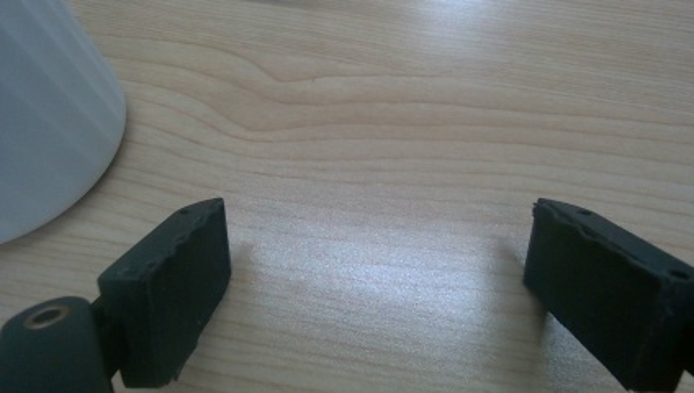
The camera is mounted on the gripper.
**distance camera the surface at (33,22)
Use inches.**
Around 3.3 inches.

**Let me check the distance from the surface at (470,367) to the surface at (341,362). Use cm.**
Around 3.3 centimeters.

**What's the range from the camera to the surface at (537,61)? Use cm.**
It's about 14.1 centimeters away.

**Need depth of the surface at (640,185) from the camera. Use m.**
Somewhere near 0.114 meters.

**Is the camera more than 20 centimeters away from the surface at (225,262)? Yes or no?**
No

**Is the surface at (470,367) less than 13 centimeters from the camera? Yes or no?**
Yes

